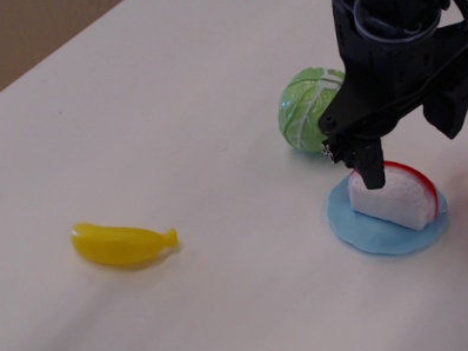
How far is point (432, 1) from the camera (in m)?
0.304
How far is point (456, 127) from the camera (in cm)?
41.5
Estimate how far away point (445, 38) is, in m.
0.373
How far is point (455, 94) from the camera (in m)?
0.384
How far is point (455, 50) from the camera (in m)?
0.368
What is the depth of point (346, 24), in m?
0.347
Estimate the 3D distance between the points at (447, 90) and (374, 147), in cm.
5.4
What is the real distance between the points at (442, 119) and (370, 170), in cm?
6.3
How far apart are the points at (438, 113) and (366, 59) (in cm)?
8.0
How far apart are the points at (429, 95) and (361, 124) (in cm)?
4.3
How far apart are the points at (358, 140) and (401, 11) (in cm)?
7.8
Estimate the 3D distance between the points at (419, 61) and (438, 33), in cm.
3.9
